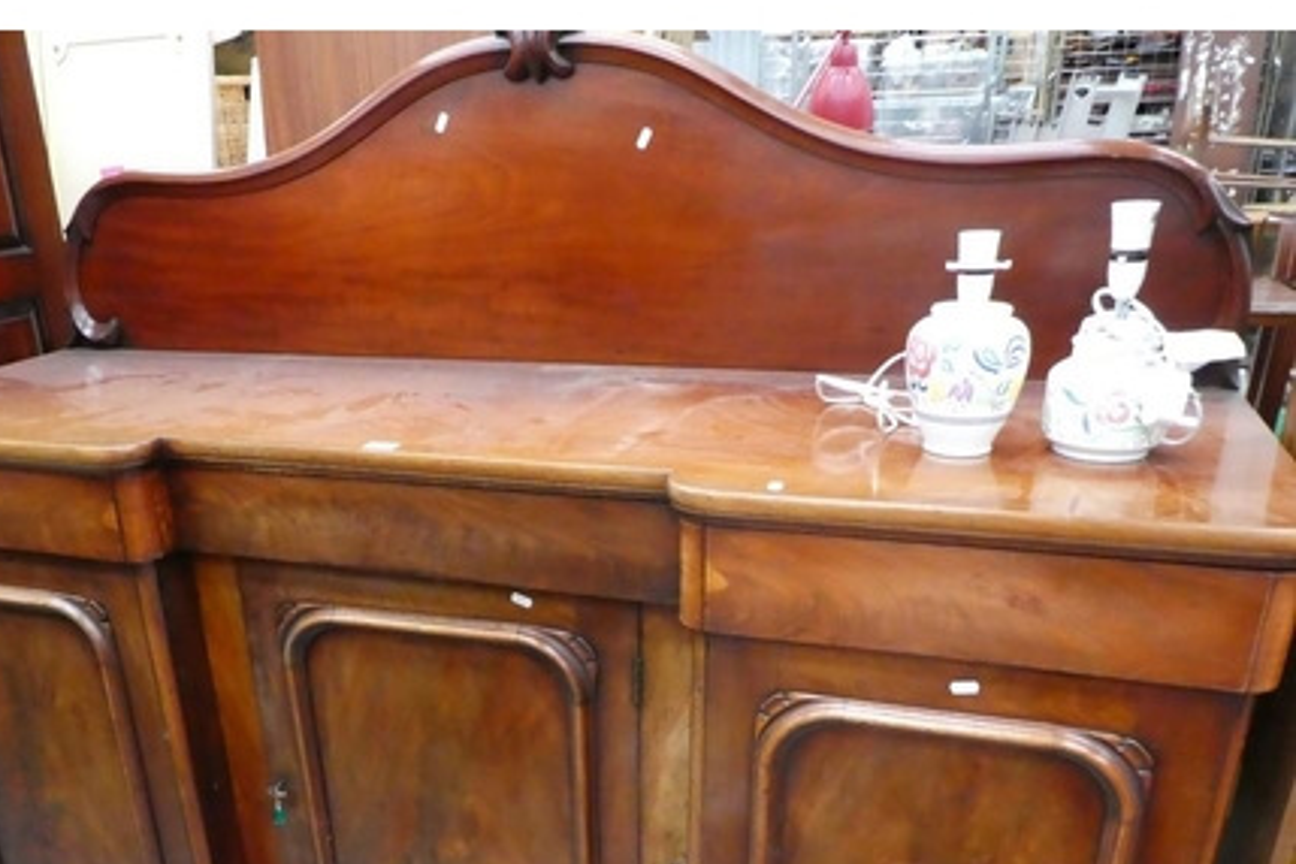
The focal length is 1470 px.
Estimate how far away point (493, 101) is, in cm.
213.3
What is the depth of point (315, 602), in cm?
207.0
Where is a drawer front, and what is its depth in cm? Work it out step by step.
Location: (436, 533)
Edge pixels: (176, 509), (672, 557)
Apparent size = √((672 − 176)² + (557 − 509)²) = 498 px
Actual size ≈ 65.0 cm
Depth = focal length × actual size ÷ apparent size = 1470 × 65.0 ÷ 498 = 191.9 cm
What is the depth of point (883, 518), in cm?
163.1
